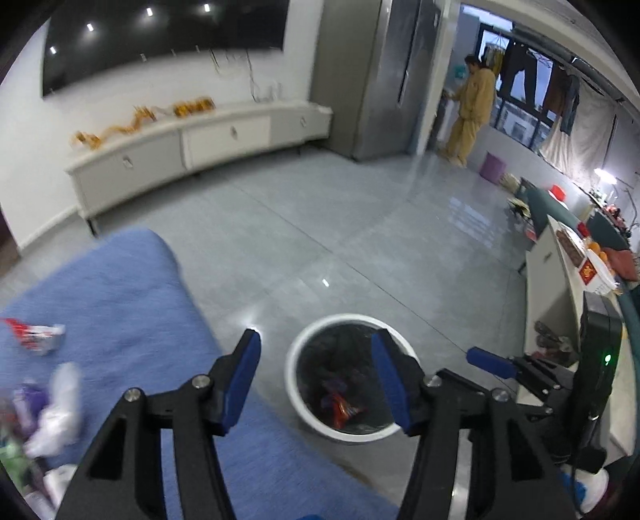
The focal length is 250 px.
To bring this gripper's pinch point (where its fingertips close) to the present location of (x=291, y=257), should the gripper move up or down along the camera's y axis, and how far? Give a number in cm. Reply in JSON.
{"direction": "up", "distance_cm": 8.4}

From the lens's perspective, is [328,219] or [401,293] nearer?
[401,293]

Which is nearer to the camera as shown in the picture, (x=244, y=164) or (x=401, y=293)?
(x=401, y=293)

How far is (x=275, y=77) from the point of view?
1.38 metres

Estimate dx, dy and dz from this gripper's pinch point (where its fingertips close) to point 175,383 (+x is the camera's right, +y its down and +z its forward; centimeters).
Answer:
(-10.9, 5.3, 2.2)

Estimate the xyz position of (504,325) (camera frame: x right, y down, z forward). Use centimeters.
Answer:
(84.2, 24.9, 84.3)

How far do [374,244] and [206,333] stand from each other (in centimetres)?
97.8

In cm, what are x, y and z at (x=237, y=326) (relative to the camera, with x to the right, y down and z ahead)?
(-24.0, 17.3, 71.3)

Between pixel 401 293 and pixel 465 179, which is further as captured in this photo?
pixel 465 179

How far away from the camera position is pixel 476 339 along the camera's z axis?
0.78 meters

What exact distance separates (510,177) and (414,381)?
3.86 meters

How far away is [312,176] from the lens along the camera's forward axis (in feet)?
5.00

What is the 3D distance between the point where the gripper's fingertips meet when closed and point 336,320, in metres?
0.34

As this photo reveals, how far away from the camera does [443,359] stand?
716 millimetres

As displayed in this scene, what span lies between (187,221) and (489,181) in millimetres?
3371

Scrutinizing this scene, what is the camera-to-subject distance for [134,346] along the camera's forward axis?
164 mm

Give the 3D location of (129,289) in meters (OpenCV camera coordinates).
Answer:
(-0.194, 0.020, 0.201)

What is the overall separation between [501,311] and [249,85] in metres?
2.01

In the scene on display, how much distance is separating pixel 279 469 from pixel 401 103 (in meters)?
2.31

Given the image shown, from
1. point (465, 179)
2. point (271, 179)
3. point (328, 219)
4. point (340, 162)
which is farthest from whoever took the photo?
point (465, 179)

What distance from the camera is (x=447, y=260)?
1.10 metres

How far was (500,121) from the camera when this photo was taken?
7.641 feet

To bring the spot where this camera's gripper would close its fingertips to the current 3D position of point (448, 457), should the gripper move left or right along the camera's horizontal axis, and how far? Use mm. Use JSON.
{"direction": "right", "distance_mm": 35}

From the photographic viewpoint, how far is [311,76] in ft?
5.13

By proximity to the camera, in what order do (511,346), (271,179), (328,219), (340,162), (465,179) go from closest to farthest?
(511,346) → (328,219) → (271,179) → (340,162) → (465,179)

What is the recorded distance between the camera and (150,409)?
0.200ft

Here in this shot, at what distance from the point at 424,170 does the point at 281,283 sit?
193.2cm
